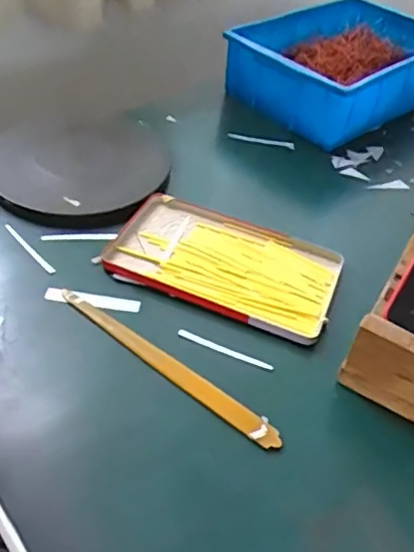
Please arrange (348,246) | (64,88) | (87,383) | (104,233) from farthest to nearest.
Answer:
1. (64,88)
2. (348,246)
3. (104,233)
4. (87,383)

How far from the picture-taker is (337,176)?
0.654 metres

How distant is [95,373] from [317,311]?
7.58 inches

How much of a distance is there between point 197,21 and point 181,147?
0.622 meters

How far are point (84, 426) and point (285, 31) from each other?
627 millimetres

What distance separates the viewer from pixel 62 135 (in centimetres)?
58.8

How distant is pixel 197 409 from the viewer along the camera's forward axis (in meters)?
0.417

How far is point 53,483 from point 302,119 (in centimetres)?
49.8

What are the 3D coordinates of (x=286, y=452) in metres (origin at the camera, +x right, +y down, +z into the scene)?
(0.055, 0.122, 0.402)

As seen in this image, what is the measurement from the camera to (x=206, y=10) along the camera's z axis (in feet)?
3.909

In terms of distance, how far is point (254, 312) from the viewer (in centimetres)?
48.1

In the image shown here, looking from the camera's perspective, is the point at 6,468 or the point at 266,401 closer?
the point at 6,468

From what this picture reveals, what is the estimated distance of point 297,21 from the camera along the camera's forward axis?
2.632ft

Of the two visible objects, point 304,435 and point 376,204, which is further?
point 376,204

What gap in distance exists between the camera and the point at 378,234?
1.961ft

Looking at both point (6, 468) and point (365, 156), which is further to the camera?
point (365, 156)

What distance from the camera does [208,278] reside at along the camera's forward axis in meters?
0.509

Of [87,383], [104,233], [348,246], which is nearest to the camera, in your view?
[87,383]

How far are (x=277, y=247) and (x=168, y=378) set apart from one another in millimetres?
183

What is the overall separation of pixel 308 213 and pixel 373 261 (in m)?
0.088

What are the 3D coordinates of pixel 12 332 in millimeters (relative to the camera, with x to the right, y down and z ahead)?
(-153, 44, 446)

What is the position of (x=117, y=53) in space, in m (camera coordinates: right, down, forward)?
(-0.173, -0.427, 1.077)

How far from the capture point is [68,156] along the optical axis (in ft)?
1.931
